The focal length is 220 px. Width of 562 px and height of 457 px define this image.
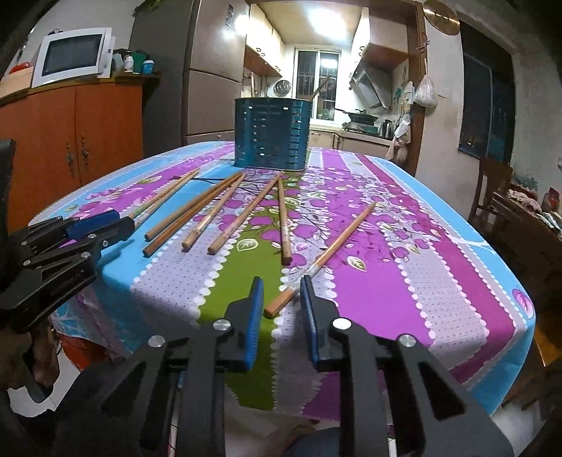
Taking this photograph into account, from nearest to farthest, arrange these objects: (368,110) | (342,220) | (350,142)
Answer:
(342,220)
(350,142)
(368,110)

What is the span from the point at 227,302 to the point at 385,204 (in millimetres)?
264

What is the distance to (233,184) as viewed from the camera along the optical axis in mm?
321

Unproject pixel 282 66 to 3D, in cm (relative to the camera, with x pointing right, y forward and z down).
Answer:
(0.5, 281.5, -276.1)

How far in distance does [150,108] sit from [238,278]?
1242mm

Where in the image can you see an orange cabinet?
[70,141]

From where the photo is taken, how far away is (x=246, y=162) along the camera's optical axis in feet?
1.345

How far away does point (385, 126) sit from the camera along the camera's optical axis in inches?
68.39

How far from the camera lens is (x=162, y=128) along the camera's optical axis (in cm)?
92.0

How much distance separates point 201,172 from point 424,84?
1604 millimetres

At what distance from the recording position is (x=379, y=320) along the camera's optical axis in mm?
115

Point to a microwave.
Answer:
[72,56]

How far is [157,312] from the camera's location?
4.59 inches

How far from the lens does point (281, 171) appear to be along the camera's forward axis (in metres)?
0.395

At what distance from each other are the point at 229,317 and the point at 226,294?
48mm

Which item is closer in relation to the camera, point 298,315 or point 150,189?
point 298,315

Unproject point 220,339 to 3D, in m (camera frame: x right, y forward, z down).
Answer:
(-0.022, 0.067, 0.037)

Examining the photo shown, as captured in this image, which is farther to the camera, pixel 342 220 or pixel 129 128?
pixel 129 128

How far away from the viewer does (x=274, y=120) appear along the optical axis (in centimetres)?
35.6
